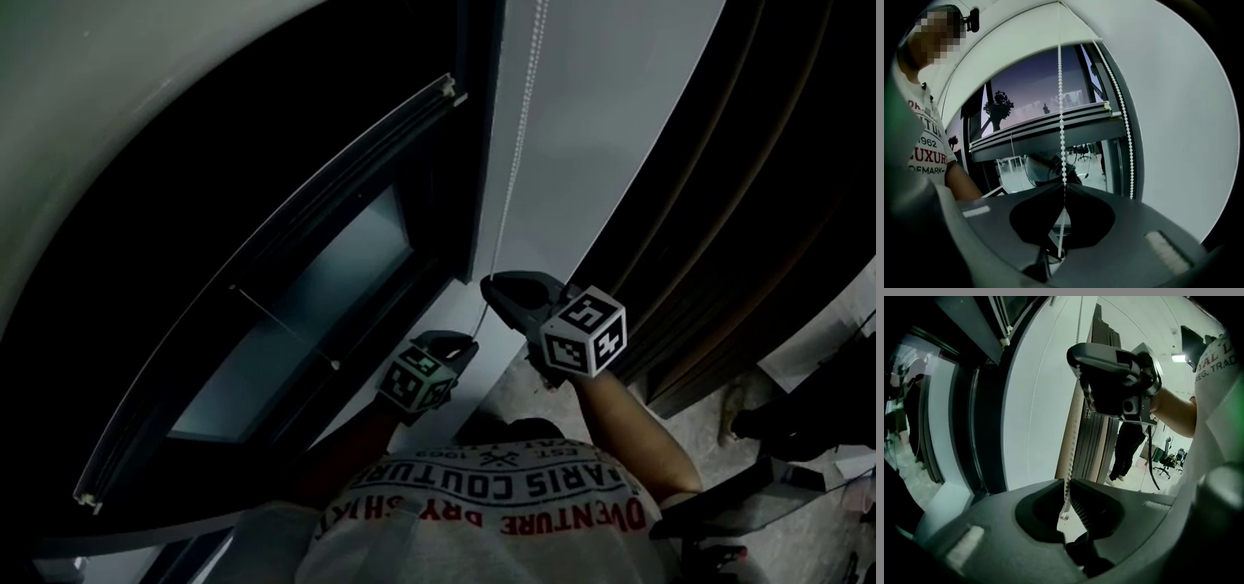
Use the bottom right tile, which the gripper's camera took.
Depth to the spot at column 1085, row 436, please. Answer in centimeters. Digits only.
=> 48.0
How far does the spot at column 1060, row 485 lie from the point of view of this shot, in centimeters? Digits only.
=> 8.8
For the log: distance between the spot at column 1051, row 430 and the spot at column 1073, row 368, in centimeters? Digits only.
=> 23.8
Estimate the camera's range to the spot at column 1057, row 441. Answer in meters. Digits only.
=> 0.348
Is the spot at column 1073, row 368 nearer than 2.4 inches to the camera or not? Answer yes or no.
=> no
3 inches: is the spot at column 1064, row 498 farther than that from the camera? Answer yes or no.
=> yes
